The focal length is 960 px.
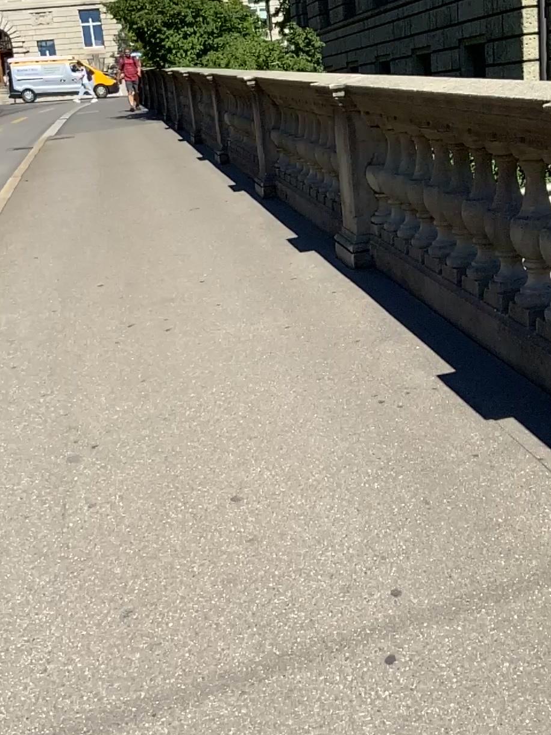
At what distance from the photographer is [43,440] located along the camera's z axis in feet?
12.1

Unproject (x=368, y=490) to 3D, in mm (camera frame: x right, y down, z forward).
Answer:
(281, 372, 2920)

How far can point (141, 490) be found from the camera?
10.3 feet

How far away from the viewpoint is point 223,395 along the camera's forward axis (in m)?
3.87

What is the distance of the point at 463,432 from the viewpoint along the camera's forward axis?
3.25 metres

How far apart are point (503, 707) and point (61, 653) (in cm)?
105

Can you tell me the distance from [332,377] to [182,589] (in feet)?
5.12

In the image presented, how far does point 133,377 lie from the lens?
4209mm

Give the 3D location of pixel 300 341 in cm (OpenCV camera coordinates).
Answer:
(12, -12, 441)

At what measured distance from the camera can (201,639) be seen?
231 centimetres

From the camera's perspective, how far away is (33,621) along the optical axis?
2507mm

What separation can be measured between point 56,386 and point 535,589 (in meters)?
2.53

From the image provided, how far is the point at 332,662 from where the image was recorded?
216cm

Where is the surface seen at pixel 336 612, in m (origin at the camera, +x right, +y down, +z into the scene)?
(0.15, 0.59, 2.33)

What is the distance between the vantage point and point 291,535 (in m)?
2.72
